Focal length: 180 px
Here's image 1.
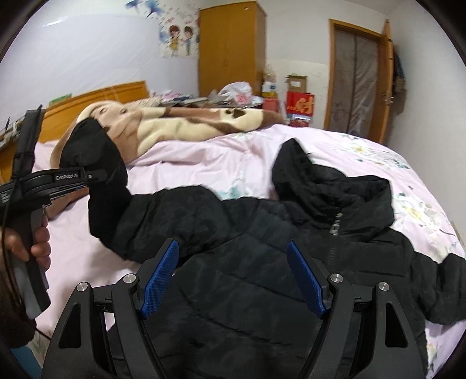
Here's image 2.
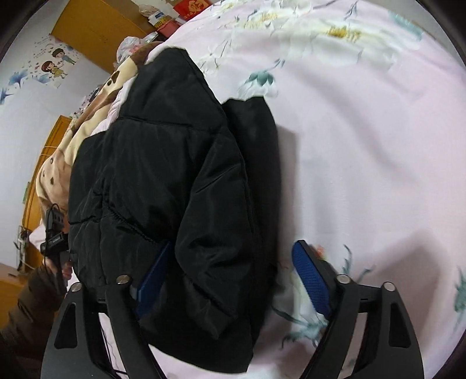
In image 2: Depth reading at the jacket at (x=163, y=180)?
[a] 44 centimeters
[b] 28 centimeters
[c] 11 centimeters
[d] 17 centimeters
[c] 11 centimeters
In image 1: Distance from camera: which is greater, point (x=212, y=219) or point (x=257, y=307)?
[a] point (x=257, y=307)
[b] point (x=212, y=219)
[b] point (x=212, y=219)
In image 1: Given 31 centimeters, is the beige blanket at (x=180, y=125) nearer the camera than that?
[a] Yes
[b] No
[b] No
